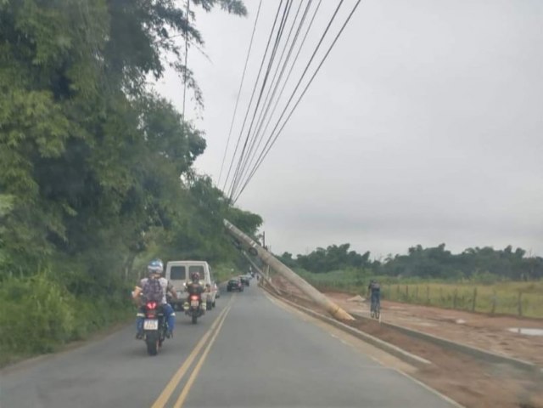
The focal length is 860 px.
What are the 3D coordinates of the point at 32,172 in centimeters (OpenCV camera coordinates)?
(-588, -76, 2116)

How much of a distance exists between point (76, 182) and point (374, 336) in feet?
32.9

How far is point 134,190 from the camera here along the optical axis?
2447 cm

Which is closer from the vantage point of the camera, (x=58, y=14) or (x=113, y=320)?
(x=58, y=14)

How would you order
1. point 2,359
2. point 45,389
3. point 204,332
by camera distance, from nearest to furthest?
point 45,389
point 2,359
point 204,332

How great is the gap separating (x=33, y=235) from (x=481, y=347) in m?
11.5

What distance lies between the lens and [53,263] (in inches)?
909

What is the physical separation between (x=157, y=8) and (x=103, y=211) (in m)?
6.38

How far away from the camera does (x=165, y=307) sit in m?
18.3

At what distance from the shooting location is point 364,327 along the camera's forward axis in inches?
1187

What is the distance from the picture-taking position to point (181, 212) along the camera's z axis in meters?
32.2

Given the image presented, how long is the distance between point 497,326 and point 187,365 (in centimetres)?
1924

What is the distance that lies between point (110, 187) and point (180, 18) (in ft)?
22.9

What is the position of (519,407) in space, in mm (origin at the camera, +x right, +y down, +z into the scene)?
(3495, 2861, 12109)

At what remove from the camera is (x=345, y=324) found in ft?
106

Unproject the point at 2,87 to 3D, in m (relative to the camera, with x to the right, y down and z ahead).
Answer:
(-6.11, -2.63, 19.52)

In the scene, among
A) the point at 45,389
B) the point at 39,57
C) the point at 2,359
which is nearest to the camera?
the point at 45,389

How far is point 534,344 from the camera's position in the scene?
2338 cm

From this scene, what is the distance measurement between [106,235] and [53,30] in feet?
31.0

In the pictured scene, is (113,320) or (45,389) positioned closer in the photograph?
(45,389)

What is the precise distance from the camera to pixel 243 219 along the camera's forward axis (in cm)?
7562

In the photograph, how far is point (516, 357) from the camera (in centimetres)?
1898

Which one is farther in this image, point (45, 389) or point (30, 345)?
point (30, 345)
